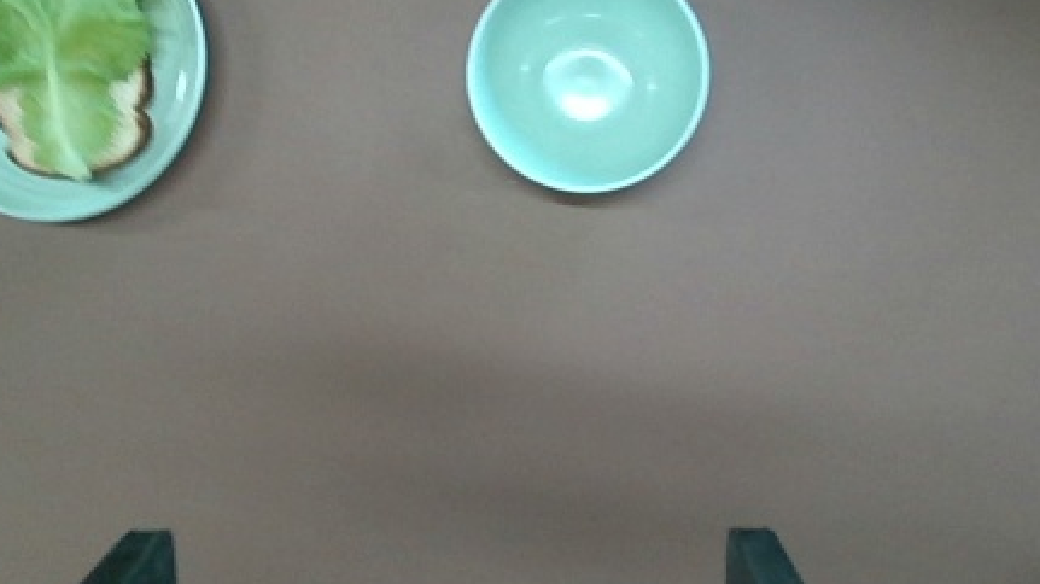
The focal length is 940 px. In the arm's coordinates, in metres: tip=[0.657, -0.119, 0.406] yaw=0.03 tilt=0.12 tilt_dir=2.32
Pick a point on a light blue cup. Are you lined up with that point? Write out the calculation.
Light blue cup: pixel (587, 59)
Going straight down, the gripper lands at: (551, 298)
Offset right in the image ≈ 0.025 m
Offset up in the image ≈ 0.144 m
Image right, in the arm's axes = (cos(yaw), sin(yaw)) = (cos(0.03), sin(0.03)) = (1.000, 0.030)
Image up, in the arm's axes = (-sin(yaw), cos(yaw)) = (-0.030, 1.000)
Move = offset right × image right + offset up × image up = 0.025 × (1.000, 0.030) + 0.144 × (-0.030, 1.000) = (0.021, 0.145) m
Target = tip + move = (0.657, -0.119) + (0.021, 0.145) = (0.678, 0.026) m
Length of the move = √(0.021² + 0.145²) = 0.147 m
Lined up (within 0.02 m)? 0.147 ≥ 0.02, so no
